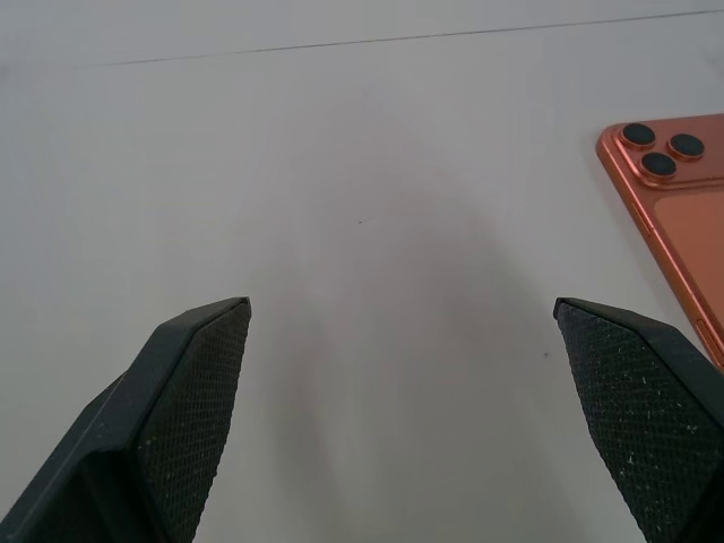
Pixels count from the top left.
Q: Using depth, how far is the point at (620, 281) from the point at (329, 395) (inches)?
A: 4.8 inches
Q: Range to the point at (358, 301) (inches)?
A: 6.3 inches
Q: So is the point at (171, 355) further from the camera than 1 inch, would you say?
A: yes
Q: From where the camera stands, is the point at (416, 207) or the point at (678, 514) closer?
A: the point at (678, 514)
